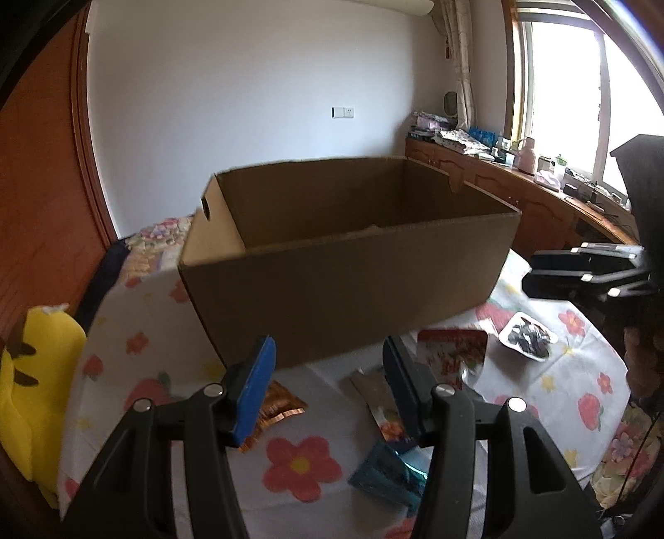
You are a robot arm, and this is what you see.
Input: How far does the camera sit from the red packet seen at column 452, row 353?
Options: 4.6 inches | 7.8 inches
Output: 7.8 inches
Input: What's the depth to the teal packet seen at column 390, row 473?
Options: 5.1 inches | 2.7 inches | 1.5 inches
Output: 5.1 inches
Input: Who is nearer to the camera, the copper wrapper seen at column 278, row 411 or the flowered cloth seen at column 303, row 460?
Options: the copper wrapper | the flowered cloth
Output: the flowered cloth
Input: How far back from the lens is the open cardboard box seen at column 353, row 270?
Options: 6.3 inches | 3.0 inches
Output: 6.3 inches
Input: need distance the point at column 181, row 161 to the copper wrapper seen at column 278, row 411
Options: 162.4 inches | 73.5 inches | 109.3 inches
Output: 73.5 inches
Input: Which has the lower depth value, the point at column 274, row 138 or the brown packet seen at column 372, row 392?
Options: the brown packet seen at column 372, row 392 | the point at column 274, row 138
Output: the brown packet seen at column 372, row 392
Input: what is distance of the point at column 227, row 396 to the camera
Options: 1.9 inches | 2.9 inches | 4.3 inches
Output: 2.9 inches
